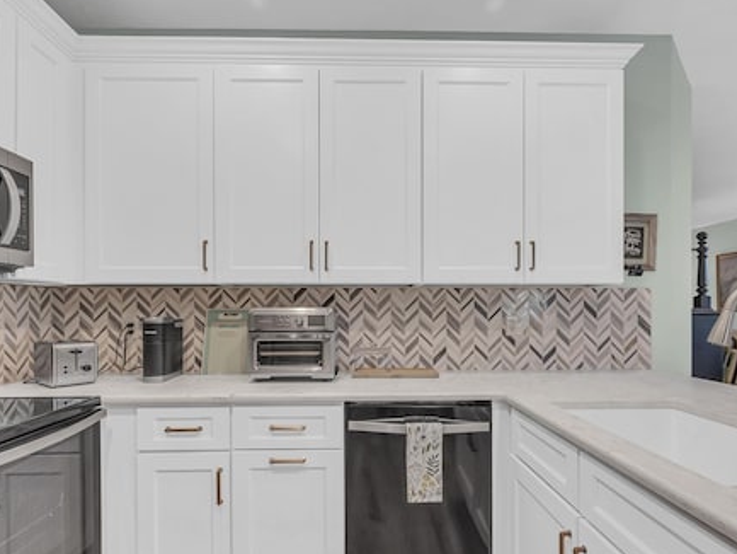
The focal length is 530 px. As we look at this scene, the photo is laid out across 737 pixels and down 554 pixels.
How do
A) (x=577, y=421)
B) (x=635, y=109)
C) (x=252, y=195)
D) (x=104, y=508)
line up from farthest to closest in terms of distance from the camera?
(x=635, y=109)
(x=252, y=195)
(x=104, y=508)
(x=577, y=421)

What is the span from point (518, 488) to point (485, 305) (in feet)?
3.30

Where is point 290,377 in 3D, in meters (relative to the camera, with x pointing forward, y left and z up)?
(2.26, 0.34, -0.44)

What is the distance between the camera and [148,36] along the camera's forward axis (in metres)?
2.47

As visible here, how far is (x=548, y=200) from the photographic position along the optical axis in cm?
236

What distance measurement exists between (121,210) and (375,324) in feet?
4.12

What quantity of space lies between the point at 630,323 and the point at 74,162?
2.71 metres

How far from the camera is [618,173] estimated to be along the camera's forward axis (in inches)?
93.0

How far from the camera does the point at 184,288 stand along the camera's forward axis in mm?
2579

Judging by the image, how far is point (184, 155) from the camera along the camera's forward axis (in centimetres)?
231

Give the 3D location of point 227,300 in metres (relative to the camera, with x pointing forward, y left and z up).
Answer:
(2.59, 0.69, -0.12)

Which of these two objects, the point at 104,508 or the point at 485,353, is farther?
the point at 485,353

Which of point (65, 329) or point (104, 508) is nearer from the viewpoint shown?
point (104, 508)

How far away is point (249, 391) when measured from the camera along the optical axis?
2053 mm

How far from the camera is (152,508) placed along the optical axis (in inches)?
76.2

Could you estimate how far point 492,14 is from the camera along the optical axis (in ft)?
8.32

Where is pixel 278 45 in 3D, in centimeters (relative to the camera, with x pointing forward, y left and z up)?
(231, 38, 98)

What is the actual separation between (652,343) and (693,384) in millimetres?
504

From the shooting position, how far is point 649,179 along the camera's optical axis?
107 inches

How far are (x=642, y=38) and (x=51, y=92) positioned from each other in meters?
2.78

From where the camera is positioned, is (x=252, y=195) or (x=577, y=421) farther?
(x=252, y=195)

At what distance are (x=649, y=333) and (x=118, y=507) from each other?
8.36 feet

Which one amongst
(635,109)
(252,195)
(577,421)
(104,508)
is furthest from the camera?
(635,109)
